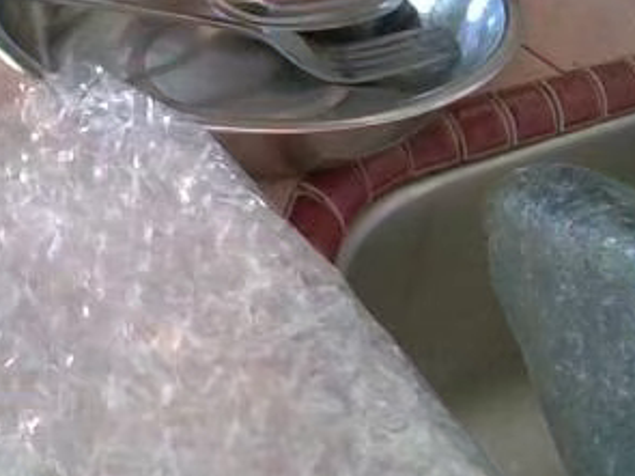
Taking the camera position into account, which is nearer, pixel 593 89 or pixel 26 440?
pixel 26 440

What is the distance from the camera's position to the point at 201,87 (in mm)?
275

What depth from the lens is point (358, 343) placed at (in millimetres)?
157

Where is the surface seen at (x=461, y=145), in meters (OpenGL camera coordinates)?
(0.043, 0.029, -0.271)

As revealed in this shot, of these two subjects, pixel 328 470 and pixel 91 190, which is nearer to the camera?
pixel 328 470

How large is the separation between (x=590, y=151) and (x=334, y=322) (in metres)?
0.17

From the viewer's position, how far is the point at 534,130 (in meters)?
0.28

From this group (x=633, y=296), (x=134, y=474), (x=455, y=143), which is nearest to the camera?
(x=633, y=296)

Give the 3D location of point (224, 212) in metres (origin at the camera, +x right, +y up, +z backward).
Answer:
(-0.019, 0.006, -0.176)

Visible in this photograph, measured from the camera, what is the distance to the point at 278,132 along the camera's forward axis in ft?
0.70

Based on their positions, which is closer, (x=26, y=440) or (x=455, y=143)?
(x=26, y=440)

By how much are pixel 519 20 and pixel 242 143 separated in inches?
3.92

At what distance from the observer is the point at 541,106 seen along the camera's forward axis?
288 mm

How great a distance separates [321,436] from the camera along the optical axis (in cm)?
13.9

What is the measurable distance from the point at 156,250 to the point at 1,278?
0.099 ft

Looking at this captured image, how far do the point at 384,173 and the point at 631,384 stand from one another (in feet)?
0.59

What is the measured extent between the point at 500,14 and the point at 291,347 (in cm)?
15.4

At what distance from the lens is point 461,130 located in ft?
0.89

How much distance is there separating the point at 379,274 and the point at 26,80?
124mm

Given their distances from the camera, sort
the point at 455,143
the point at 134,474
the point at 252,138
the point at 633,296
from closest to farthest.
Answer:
1. the point at 633,296
2. the point at 134,474
3. the point at 252,138
4. the point at 455,143

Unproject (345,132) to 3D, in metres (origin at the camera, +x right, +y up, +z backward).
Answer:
(0.007, 0.027, -0.220)

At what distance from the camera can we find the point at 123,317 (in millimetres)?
153

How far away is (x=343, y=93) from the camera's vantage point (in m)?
0.27
